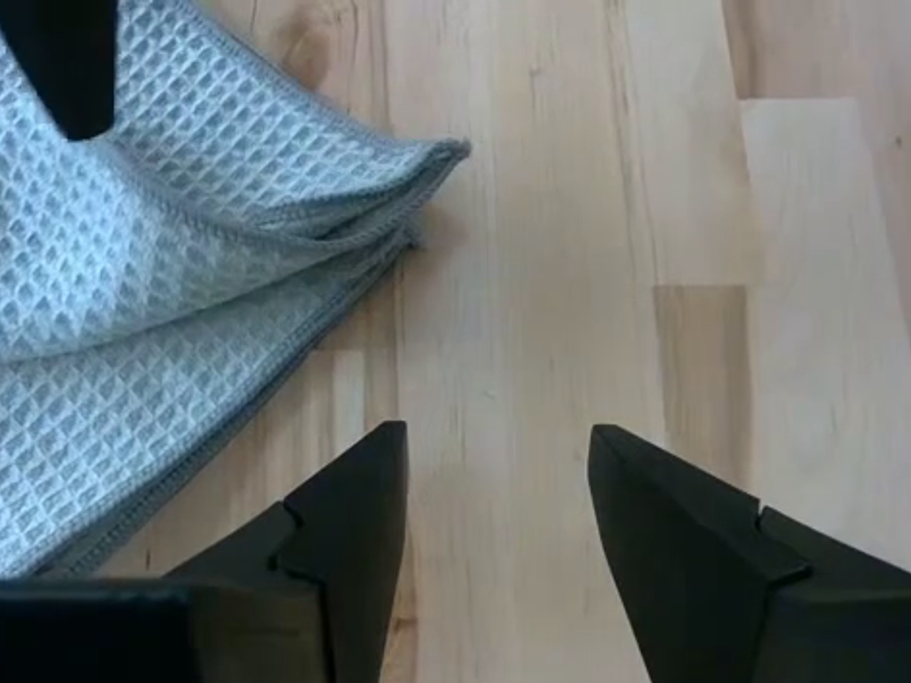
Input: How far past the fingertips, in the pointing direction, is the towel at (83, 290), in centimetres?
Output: 8.6
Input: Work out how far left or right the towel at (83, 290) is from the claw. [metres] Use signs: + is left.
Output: 0.119
